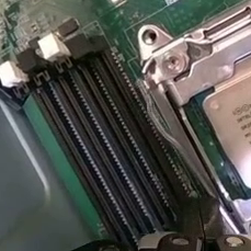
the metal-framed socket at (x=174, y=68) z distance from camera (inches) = 6
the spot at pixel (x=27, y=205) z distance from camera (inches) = 7
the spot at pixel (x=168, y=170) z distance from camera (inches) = 7
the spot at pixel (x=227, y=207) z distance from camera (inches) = 6
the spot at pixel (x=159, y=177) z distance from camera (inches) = 7
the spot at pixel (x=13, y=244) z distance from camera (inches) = 6
